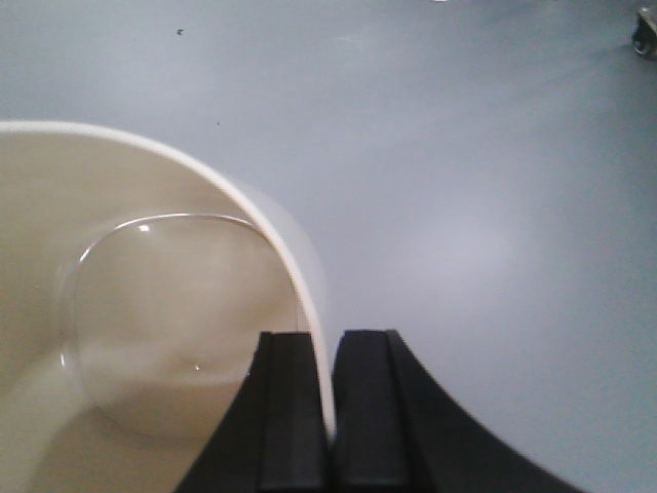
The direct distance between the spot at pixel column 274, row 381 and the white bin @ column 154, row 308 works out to 11.7 cm.
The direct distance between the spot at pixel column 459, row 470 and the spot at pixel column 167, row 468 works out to 13.4 cm.
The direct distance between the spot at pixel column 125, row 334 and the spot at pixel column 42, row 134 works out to 8.2 cm.
